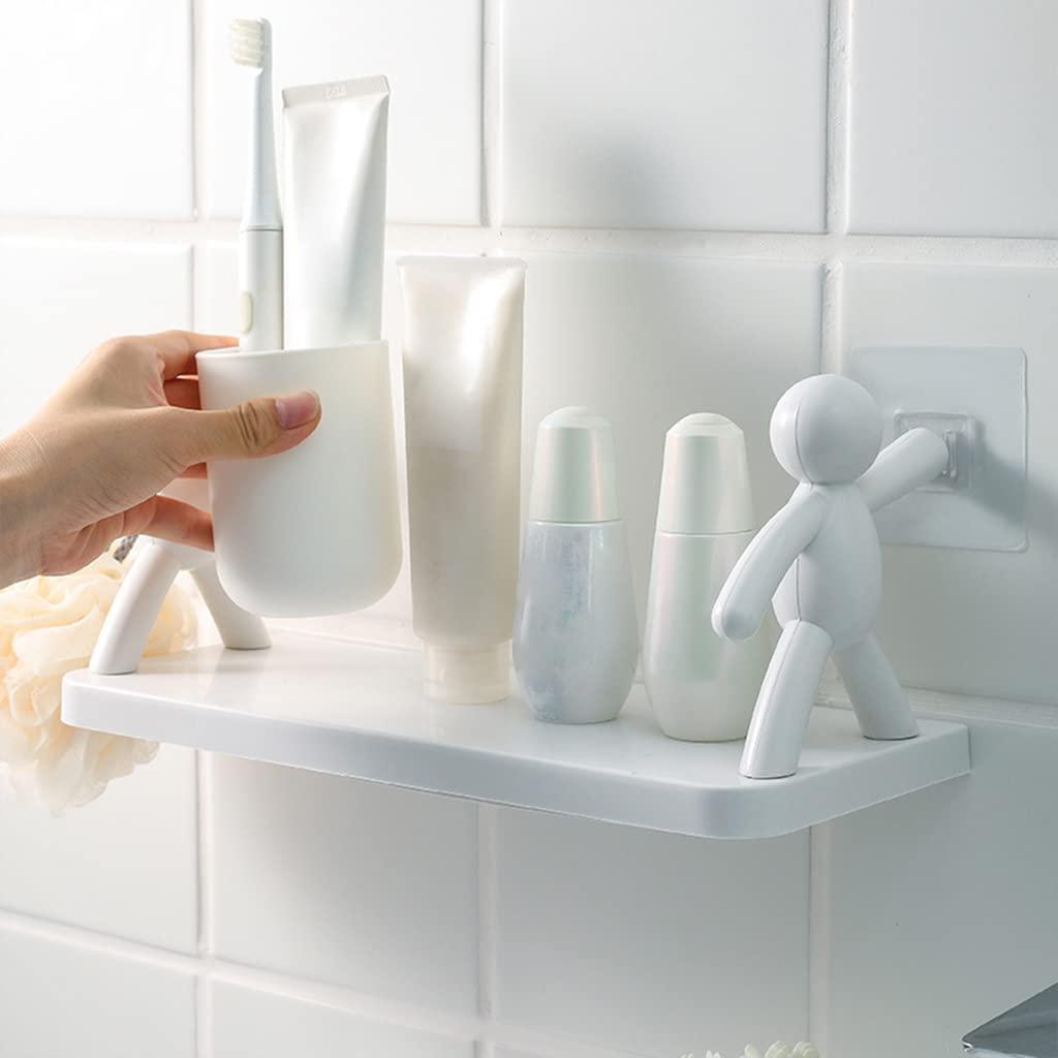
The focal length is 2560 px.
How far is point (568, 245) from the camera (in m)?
1.02
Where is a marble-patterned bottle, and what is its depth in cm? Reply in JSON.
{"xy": [576, 579], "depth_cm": 93.7}
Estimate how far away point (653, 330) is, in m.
1.00
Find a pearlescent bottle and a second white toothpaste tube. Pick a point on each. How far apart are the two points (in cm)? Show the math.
Pearlescent bottle: pixel (694, 581), depth ≈ 92.2 cm
Second white toothpaste tube: pixel (465, 467), depth ≈ 97.2 cm
Gap in the image plane ≈ 9.4 cm
Depth gap = 97.2 - 92.2 = 5.0 cm
Total distance = sqrt(gap in the image plane^2 + depth gap^2) = sqrt(9.4^2 + 5.0^2) = 10.6 cm
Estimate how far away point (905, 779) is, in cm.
91.9
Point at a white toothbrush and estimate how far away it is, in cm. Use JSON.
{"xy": [259, 199], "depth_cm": 98.1}
